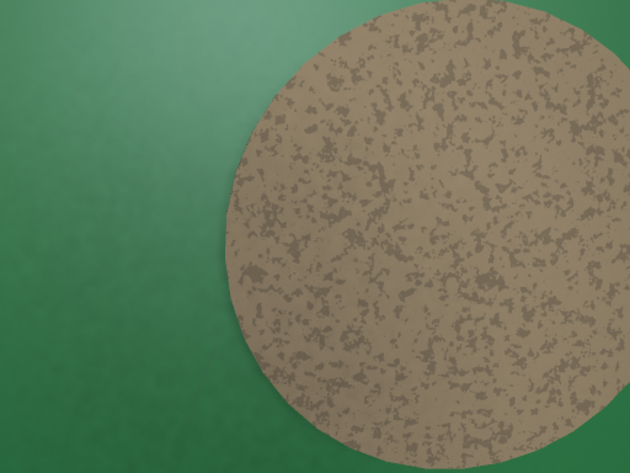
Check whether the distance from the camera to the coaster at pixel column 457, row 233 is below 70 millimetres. Nope
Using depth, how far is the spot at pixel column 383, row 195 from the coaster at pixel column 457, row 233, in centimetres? Approximately 1.8 centimetres
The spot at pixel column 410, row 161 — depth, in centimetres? Approximately 13.6 centimetres
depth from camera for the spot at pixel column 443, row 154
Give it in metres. Approximately 0.137 metres
